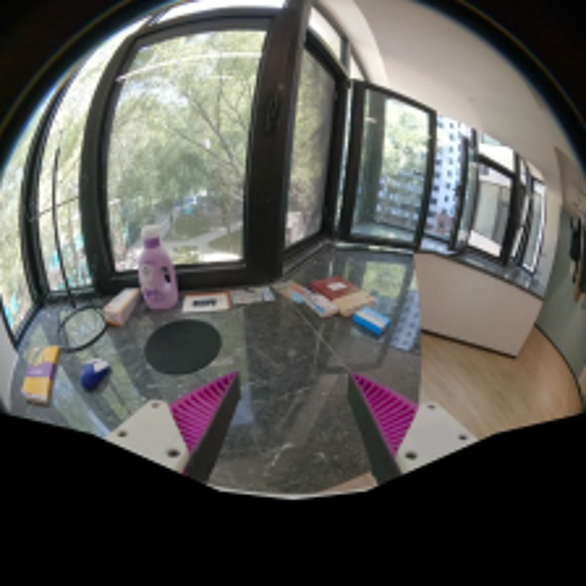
Is the purple bottle near (158, 268) at less than 0.5 m from the camera?
Answer:
no
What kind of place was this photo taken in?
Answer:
Indoors, beside large windows
How far away from the viewer does the round dark mouse mat near (184, 344) sit? Reply in plain English.
Answer:
The camera is 0.545 m from the round dark mouse mat near (184, 344).
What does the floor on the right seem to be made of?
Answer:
The floor seems to be made of light wood or a wood-look laminate.
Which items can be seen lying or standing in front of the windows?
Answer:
There is a light purple bottle, a round dark mat, a dark blue object, a black cable and several small boxes or packets.
